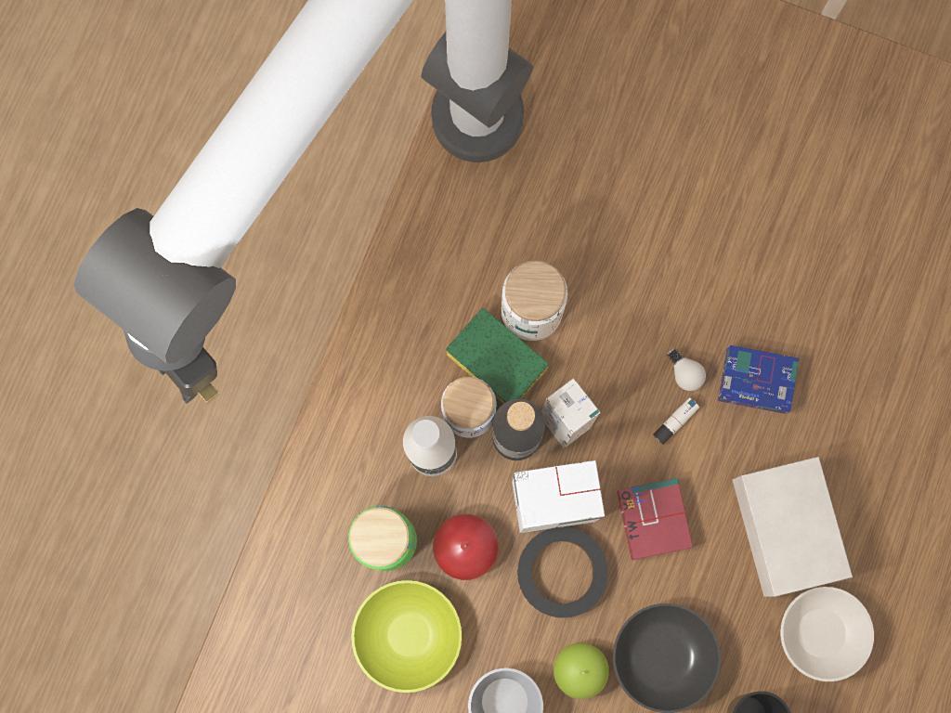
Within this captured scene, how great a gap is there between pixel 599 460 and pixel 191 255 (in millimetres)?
776

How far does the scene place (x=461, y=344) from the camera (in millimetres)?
1825

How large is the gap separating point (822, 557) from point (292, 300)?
3.838 ft

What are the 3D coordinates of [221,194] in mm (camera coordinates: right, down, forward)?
(-205, -131, 1194)

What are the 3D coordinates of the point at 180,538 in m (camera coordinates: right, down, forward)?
(-0.505, 0.313, 2.538)

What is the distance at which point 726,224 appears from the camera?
74.32 inches

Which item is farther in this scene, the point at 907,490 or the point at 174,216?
the point at 907,490

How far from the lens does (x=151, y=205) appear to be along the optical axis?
2629 millimetres

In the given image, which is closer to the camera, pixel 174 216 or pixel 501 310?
pixel 174 216

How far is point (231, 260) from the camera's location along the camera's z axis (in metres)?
2.61

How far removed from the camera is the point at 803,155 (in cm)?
190.1

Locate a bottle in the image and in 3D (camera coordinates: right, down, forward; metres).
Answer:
[517,429], at (0.046, 0.080, 1.624)

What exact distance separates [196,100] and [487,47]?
1208mm

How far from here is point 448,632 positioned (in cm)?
179.2

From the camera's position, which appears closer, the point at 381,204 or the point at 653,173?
the point at 653,173

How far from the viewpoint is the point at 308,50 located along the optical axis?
1.18m

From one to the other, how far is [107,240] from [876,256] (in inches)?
41.65

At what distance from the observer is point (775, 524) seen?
1760 millimetres
